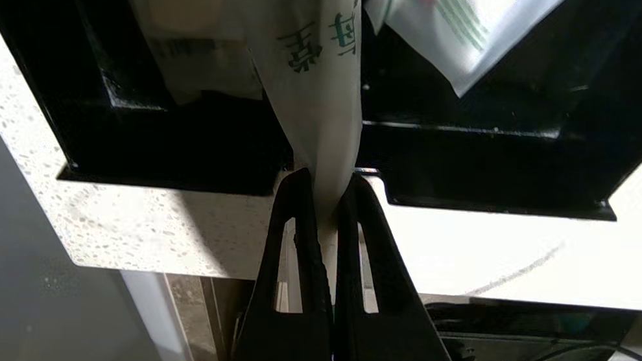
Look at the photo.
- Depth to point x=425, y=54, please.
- 14.1 centimetres
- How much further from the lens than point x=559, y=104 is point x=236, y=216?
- 6.7 centimetres
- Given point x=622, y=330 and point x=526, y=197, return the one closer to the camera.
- point x=526, y=197
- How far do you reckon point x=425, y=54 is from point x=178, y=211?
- 16.4 centimetres
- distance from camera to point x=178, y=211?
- 24.0 centimetres
